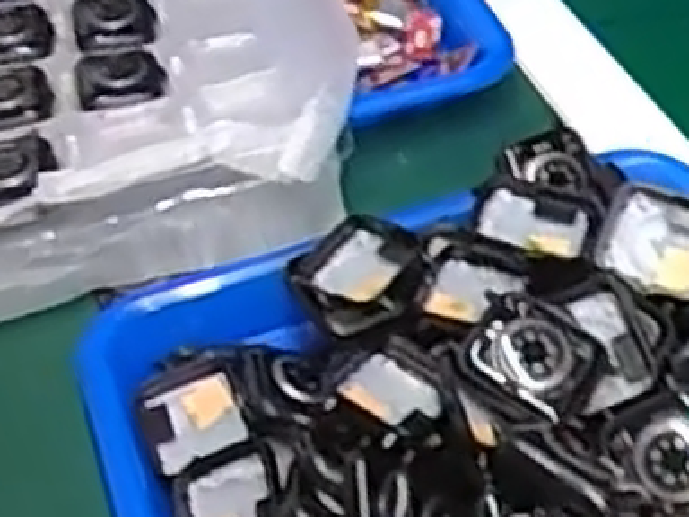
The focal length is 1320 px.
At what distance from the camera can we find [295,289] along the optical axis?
0.477m

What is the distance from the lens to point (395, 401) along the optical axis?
17.03 inches

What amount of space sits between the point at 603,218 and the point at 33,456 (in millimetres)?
257

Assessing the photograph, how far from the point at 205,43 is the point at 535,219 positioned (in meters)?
0.203

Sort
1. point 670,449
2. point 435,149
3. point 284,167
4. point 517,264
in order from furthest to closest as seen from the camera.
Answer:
1. point 435,149
2. point 284,167
3. point 517,264
4. point 670,449

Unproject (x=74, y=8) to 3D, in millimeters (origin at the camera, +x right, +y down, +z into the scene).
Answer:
(-130, -120, 630)

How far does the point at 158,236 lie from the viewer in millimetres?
522

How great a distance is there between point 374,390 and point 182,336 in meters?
0.093

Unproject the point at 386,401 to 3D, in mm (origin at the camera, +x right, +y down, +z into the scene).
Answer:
(14, 46, 434)

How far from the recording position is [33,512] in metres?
0.566

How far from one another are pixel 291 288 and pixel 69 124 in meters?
0.133

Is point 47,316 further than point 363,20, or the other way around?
point 363,20

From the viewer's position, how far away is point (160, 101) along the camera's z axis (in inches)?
22.09

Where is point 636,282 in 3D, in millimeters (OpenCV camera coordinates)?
(100, 8, 454)

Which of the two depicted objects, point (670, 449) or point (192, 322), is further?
point (192, 322)

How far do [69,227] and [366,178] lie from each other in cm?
13.6

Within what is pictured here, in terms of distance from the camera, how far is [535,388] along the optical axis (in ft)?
1.362

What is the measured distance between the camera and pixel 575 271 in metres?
0.449

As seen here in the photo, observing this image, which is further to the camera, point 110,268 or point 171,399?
point 110,268

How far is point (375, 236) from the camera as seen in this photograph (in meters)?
0.477

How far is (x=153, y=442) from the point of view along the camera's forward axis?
464 mm

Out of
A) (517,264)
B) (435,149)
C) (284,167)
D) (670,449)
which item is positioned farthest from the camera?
(435,149)

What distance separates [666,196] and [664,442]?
0.102 m
